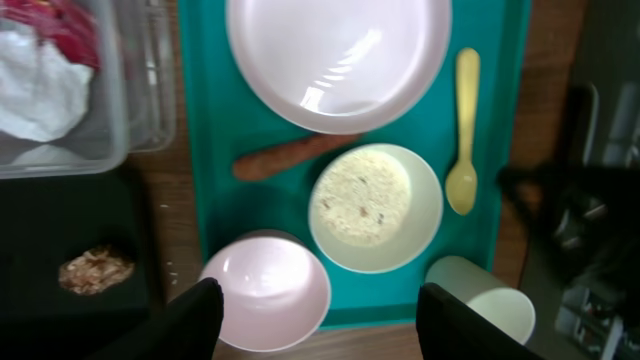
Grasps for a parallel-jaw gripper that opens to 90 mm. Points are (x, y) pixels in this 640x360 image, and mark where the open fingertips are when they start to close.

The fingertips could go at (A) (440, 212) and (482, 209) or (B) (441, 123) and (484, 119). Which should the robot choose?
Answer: B

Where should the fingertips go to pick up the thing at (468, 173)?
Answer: [[446, 137], [479, 134]]

